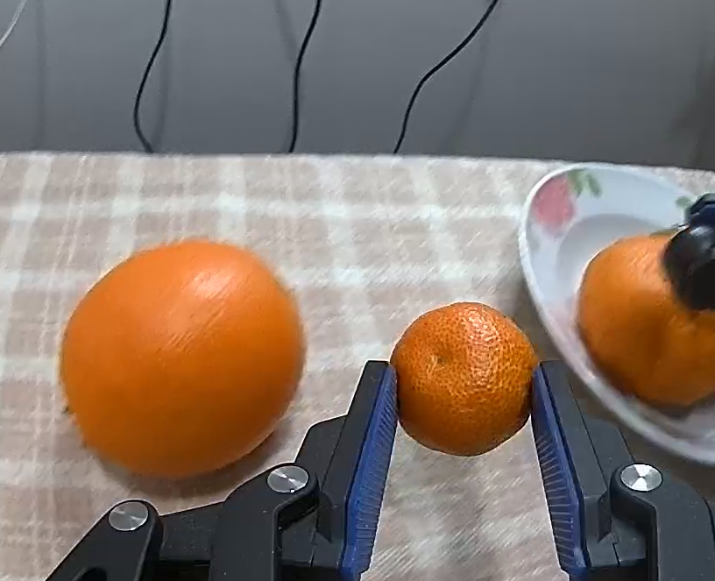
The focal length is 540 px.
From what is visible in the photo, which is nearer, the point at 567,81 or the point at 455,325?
the point at 455,325

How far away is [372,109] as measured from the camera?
47.2 cm

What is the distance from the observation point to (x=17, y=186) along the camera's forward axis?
21.2 cm

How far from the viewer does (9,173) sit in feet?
0.706

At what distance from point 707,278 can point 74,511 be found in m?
0.195

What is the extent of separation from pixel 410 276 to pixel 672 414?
12.8 cm

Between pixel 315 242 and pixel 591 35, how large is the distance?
38.8 cm

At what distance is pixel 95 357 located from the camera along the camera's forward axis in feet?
0.410

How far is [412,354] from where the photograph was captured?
125mm

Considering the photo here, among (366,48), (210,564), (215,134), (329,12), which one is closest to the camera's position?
(210,564)

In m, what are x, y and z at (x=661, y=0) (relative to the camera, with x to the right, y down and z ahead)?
(0.292, -0.288, 0.414)

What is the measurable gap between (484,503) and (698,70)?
577mm

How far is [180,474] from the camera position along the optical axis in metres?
0.143

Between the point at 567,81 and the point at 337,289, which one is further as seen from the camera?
the point at 567,81

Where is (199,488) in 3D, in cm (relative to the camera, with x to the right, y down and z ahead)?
(-5.2, 6.3, 15.9)

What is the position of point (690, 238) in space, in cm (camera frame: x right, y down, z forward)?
(8.9, -1.3, 12.5)

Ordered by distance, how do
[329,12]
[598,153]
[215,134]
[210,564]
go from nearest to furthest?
[210,564], [329,12], [215,134], [598,153]

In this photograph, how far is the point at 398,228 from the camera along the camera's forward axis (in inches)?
9.85

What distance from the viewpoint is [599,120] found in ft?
1.753

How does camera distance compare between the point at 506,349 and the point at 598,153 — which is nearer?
the point at 506,349

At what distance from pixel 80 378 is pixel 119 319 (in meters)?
0.019

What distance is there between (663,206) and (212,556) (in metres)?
0.290

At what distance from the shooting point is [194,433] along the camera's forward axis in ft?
0.436
